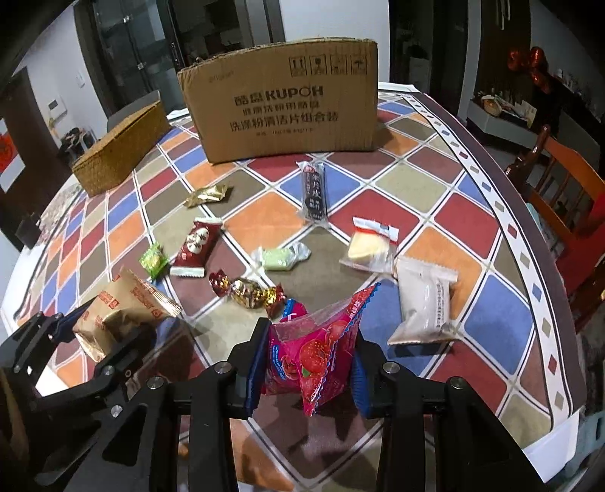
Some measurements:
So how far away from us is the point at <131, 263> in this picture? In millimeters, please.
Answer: 218 millimeters.
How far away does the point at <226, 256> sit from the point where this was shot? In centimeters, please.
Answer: 20.4 centimeters.
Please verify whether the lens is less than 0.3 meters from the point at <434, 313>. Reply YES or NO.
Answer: YES.
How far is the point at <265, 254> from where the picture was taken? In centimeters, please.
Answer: 18.9 centimeters.
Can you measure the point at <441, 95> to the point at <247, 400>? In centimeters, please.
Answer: 350.8 centimeters.
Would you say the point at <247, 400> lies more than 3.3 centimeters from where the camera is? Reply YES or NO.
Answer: YES.
